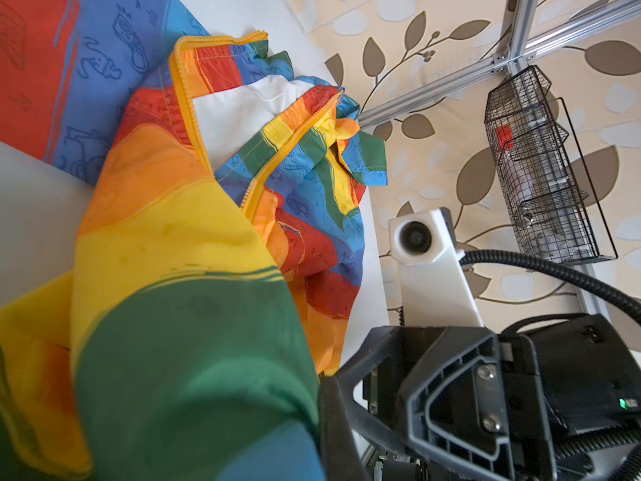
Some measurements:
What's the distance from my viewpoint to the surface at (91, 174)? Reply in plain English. Roughly 15 cm from the viewpoint.
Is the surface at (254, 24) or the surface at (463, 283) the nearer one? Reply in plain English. The surface at (463, 283).
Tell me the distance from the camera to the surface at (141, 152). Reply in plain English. The surface at (141, 152) sits about 13 cm away.
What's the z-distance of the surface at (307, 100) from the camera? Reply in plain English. I'd estimate 35 cm.
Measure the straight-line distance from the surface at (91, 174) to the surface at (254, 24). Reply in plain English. About 32 cm apart.
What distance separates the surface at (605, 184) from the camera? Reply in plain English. Looks like 59 cm.
